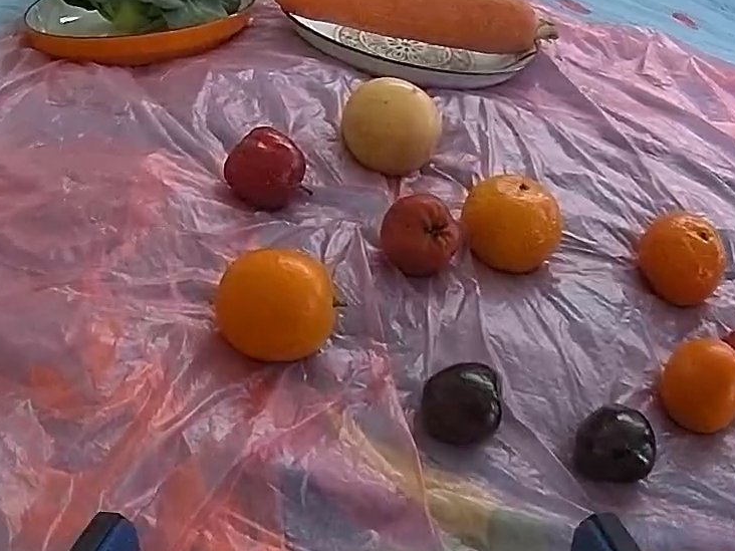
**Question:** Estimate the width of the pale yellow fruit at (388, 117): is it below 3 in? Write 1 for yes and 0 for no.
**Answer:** 1

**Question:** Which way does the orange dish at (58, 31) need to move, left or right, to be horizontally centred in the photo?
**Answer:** right

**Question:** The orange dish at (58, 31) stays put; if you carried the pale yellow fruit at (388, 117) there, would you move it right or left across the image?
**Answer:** left

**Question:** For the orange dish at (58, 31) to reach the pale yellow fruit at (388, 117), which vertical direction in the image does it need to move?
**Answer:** down

